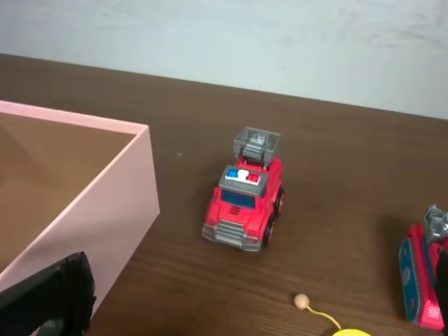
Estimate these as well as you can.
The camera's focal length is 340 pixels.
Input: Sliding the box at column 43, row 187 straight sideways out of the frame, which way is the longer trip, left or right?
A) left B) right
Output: B) right
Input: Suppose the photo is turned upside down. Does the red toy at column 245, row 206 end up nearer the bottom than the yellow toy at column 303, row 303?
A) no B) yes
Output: B) yes
